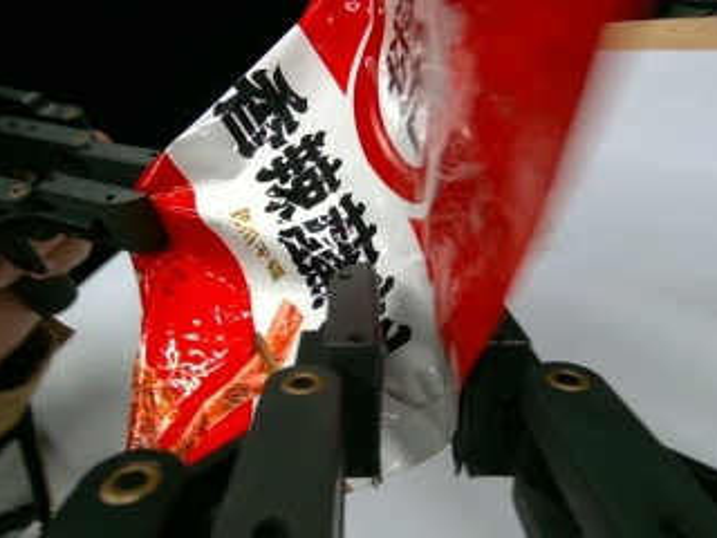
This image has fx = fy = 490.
1. Please tell me the depth of the spot at pixel (x=30, y=216) as seen from the camera.
~16.4cm
2. Is the spot at pixel (x=77, y=471) more than 20cm from where the picture was taken?
Yep
3. I want to know how far the spot at pixel (x=682, y=258) is from the camera.
~23.7cm
4. Pick the nearer of the spot at pixel (x=229, y=211) and the spot at pixel (x=75, y=453).
The spot at pixel (x=229, y=211)
